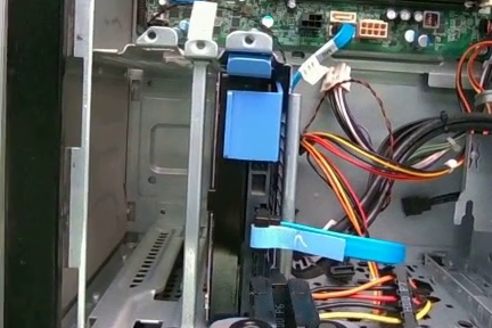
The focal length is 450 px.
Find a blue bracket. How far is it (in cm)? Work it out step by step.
Position in the image: (290, 236)
Edge pixels: (250, 232), (405, 254)
Apparent size = sqrt((405 - 250)^2 + (254 - 232)^2) = 157 px
Real size: about 6.0 cm
Distance from the camera = focal length * real size / apparent size = 450 * 6.0 / 157 = 17.2 cm
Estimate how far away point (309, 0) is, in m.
0.300
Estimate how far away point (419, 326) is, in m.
0.237
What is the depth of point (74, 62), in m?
0.157
